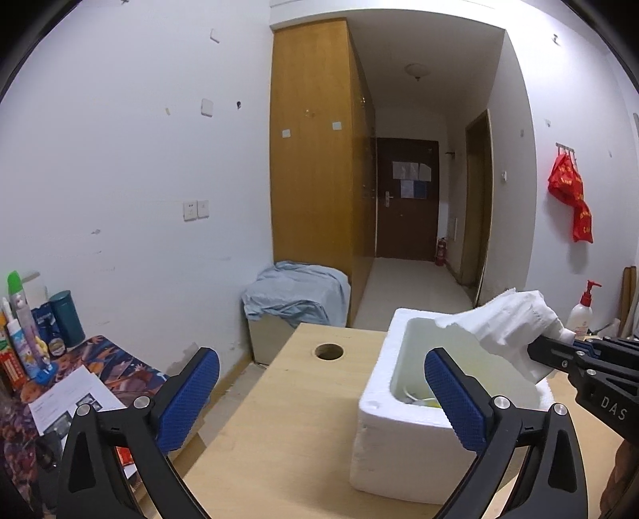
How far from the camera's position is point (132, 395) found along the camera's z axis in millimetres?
312

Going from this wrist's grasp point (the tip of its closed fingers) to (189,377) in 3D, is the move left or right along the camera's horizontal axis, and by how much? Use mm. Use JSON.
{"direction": "left", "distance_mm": 50}

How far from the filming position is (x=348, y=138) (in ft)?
4.629

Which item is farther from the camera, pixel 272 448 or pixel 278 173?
pixel 278 173

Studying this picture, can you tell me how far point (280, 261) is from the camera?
1.820 m

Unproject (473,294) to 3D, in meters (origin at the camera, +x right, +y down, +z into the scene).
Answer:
(1.765, 0.182, 2.468)

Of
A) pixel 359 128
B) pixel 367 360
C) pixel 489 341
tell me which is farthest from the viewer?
pixel 359 128

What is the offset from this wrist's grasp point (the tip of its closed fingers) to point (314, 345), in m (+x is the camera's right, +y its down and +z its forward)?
(-0.014, 0.109, 0.384)

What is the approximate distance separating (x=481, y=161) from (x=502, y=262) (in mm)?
1375

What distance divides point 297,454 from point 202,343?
102.0cm

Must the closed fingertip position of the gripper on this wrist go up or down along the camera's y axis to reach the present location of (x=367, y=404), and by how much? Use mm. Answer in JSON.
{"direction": "down", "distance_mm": 58}

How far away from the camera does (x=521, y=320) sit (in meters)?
0.129

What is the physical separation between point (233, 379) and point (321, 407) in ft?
4.010

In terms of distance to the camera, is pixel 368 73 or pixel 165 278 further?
pixel 368 73

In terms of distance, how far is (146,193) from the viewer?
0.714m

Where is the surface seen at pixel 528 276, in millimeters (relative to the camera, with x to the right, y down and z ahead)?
(1405, -11, 1231)

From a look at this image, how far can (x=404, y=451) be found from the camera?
15.1 cm

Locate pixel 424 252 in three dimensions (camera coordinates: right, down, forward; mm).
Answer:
(1745, -436, 3876)

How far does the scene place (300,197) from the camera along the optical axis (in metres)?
1.624

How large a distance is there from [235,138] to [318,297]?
1.036m

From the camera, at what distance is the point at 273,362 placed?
1.503 ft

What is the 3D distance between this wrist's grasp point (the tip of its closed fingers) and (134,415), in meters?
0.098

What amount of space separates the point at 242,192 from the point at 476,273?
9.133 ft

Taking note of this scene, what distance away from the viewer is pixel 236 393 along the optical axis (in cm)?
127.3

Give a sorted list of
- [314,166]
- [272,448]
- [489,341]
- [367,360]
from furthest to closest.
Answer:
[314,166] → [367,360] → [272,448] → [489,341]

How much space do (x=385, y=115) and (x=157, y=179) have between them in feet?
12.684

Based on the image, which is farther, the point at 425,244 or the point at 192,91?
the point at 425,244
